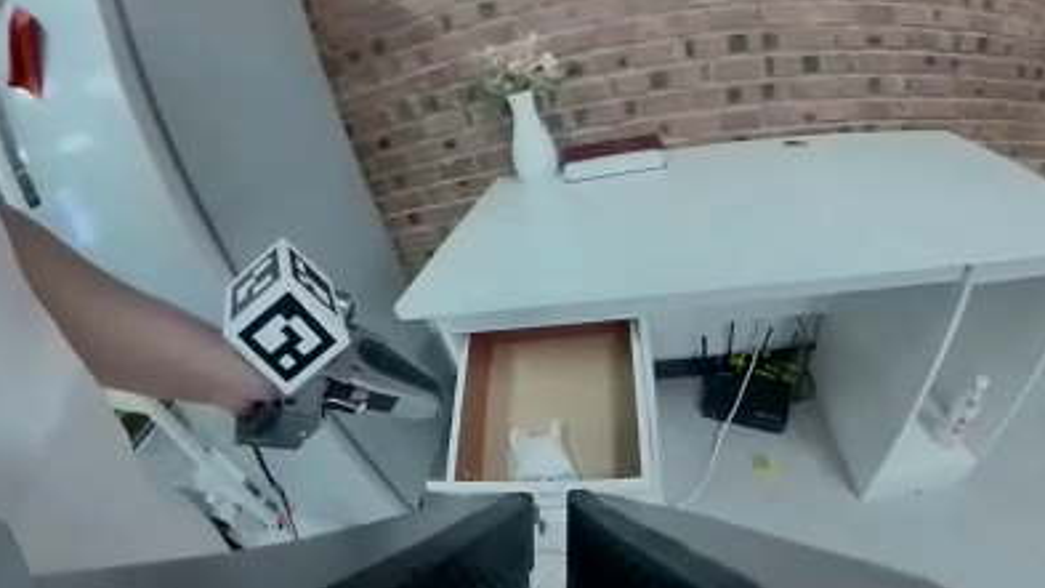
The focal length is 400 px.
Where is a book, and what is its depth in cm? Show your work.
Location: (642, 150)
Edges: (561, 165), (663, 149)
Span in pixels = √((663 − 561)² + (165 − 149)²) = 103 px
Physical span ≈ 23.5 cm
Distance from the camera = focal length × physical span ÷ span in pixels = 400 × 23.5 ÷ 103 = 91.3 cm
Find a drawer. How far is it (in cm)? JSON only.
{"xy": [583, 376], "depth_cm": 73.6}
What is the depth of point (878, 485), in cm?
79.4
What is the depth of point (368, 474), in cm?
96.0
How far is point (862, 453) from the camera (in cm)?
83.6
